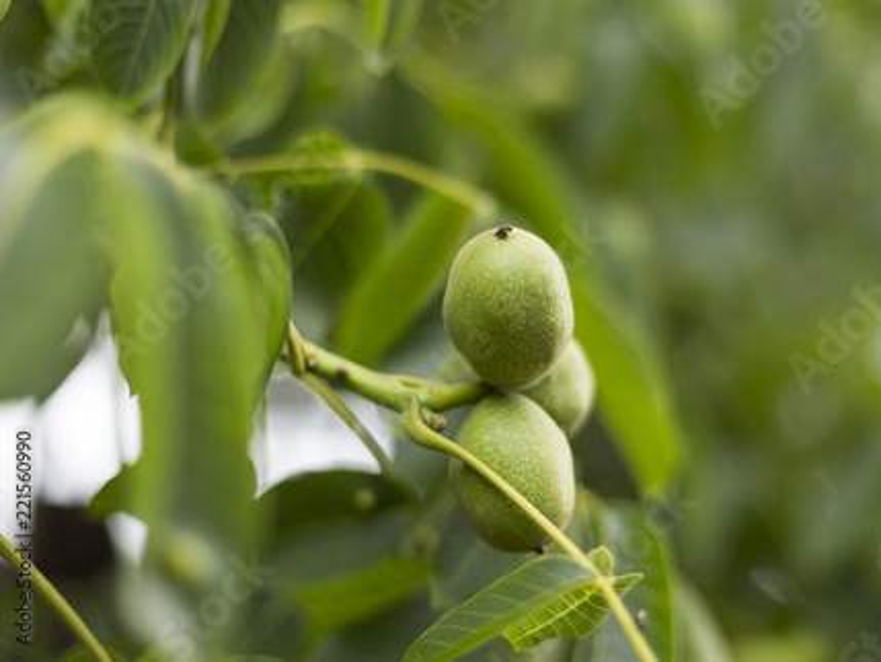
Relative to the green walnut fruit @ (508, 307), the green stem @ (372, 165) is further back by 11 cm.
The range from the camera to the spot at pixel (483, 356) is 44 cm.
The green leaf @ (185, 348) lies at roughly 38 cm from the camera.
Looking at the spot at pixel (415, 144) and the spot at pixel (235, 494), the one further back is the spot at pixel (415, 144).
From the viewpoint of this photo, the spot at pixel (214, 85) is 48 cm away.
